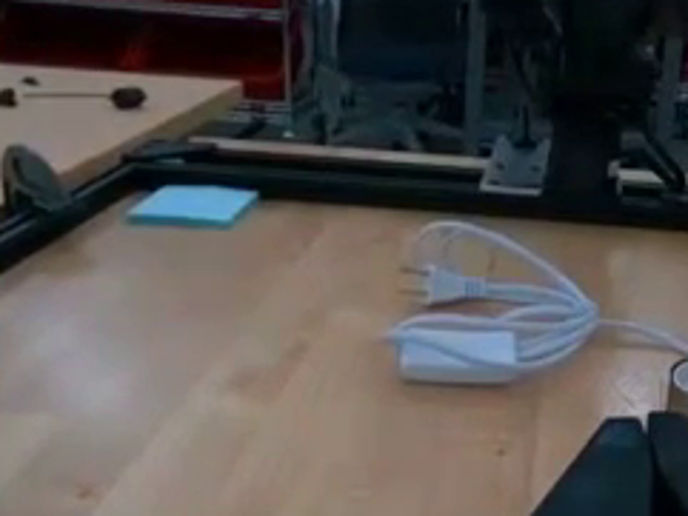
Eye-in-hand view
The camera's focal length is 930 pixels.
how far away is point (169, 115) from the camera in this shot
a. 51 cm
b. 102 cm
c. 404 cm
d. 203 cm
b. 102 cm
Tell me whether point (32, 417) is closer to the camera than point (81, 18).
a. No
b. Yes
b. Yes
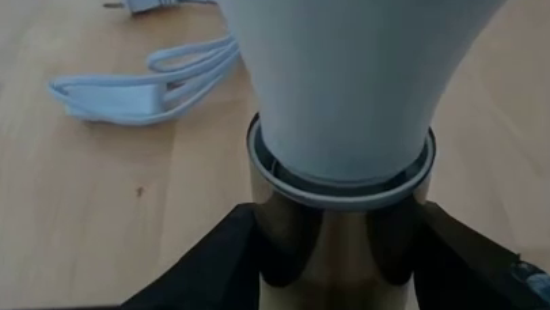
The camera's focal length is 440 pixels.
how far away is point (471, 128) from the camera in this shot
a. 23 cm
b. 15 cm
a. 23 cm
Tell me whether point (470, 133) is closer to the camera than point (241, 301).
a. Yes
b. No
b. No
